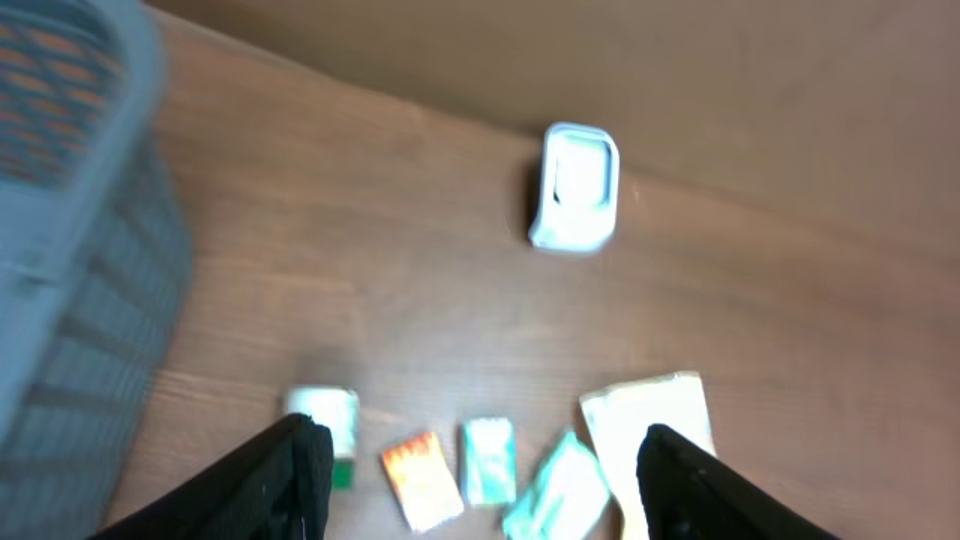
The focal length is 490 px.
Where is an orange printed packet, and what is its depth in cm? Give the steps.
Pixel: (422, 479)
Opposite edges: (396, 494), (449, 471)
Size in pixels = sqrt((449 - 396)**2 + (494 - 471)**2) = 58 px
Physical size ~ 5.2 cm
Distance from the camera = focal length * physical size / size in pixels = 490 * 5.2 / 58 = 43.9 cm
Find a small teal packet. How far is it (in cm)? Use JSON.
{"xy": [558, 510], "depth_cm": 47.7}
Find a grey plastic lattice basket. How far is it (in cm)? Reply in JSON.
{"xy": [78, 104], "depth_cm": 32.7}
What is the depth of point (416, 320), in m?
0.529
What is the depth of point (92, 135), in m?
0.229
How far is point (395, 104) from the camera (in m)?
0.613
